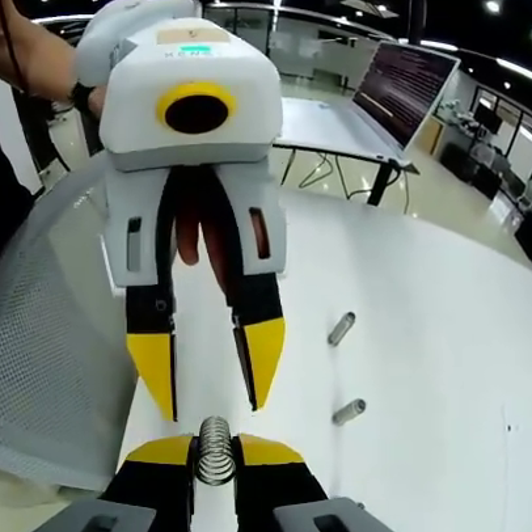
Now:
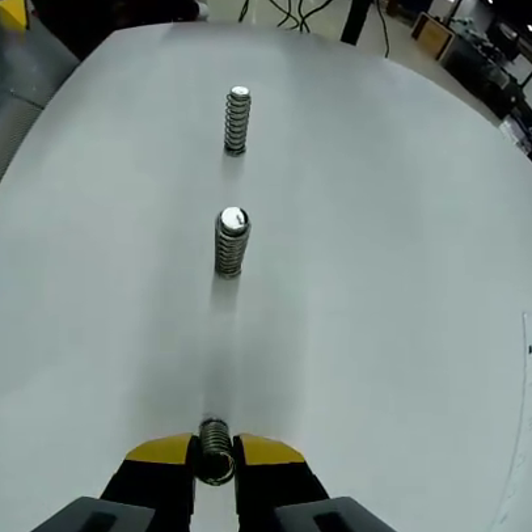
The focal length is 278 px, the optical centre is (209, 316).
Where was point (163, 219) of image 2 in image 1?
[300, 391]
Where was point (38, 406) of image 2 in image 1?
[223, 506]
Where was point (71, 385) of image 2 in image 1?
hidden
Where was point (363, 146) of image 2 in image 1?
[400, 325]
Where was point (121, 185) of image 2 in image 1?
hidden
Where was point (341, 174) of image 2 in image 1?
[388, 352]
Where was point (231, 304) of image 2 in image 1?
[340, 439]
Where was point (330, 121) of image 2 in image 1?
[381, 308]
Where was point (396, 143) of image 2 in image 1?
[418, 315]
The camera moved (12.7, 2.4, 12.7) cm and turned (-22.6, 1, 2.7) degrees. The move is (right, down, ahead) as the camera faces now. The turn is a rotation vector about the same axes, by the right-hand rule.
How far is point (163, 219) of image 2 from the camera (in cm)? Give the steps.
Match in image 1: (300, 391)
Lens distortion: too large to triangulate
Estimated depth ~ 17.2 cm
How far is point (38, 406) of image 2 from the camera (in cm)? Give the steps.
Match in image 1: (223, 506)
Lens distortion: too large to triangulate
Estimated depth ~ 15.0 cm
